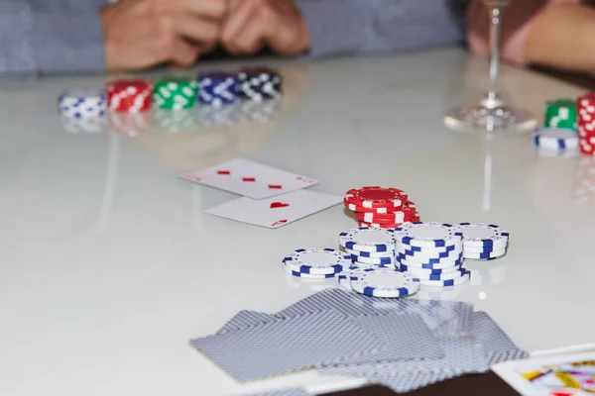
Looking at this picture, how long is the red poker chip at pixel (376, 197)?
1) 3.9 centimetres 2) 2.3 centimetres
1)
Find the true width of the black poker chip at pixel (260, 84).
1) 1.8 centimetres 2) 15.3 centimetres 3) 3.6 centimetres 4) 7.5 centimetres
3)
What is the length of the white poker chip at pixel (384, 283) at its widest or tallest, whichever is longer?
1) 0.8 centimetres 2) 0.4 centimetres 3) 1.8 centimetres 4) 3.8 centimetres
4)
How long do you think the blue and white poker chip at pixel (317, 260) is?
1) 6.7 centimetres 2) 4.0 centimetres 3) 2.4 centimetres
2)
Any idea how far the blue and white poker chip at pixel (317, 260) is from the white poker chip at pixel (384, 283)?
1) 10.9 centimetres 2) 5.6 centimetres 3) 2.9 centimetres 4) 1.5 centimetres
2)
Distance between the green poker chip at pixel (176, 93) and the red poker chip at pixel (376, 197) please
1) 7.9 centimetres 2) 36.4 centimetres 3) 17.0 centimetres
2)
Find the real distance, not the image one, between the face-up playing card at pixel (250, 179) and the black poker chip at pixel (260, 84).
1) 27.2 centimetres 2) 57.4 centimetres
1)
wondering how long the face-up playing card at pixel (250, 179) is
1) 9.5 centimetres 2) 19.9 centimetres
1)
